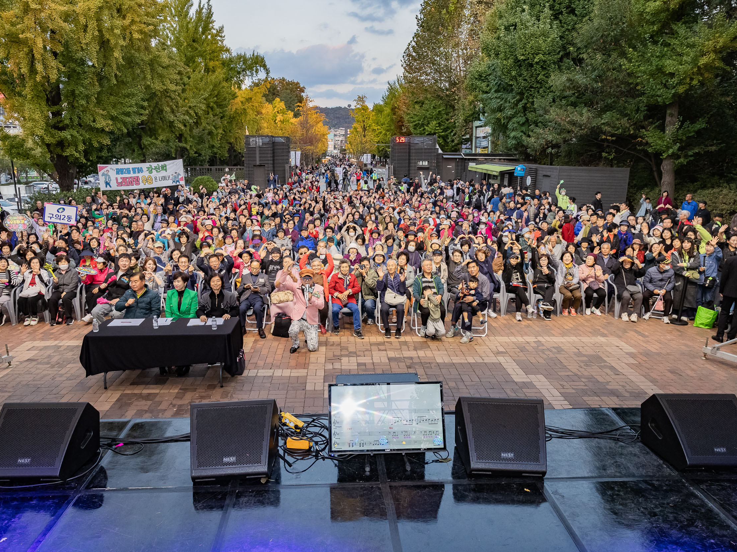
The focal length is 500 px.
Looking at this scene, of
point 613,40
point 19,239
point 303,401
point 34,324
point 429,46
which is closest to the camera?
point 303,401

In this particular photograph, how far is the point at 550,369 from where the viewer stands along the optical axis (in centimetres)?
815

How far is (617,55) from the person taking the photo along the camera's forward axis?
2268cm

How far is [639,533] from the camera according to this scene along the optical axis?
395 cm

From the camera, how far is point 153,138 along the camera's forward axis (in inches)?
1234

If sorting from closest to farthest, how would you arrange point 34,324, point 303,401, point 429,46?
point 303,401 < point 34,324 < point 429,46

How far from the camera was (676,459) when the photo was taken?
15.8 ft

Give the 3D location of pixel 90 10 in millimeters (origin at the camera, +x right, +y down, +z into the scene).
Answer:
(-11311, -10802, 19856)

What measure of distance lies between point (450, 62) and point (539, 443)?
156 ft

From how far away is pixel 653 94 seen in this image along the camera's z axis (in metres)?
20.6

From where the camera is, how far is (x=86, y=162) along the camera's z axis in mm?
25612

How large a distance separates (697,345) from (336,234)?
9.39 m

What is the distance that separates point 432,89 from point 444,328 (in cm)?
4312

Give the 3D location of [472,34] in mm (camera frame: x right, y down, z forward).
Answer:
(9264, -21677, 44867)

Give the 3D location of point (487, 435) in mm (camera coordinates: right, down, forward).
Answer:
(1089, 1465, 4601)

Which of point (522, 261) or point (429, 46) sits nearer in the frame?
point (522, 261)

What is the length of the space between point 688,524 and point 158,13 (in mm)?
28155

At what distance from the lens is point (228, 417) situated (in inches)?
178

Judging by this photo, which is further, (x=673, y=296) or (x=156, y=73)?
(x=156, y=73)

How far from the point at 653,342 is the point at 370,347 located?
5.27 m

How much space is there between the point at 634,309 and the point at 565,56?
2265 centimetres

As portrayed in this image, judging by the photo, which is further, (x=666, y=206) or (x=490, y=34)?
(x=490, y=34)

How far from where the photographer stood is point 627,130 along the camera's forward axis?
2239cm
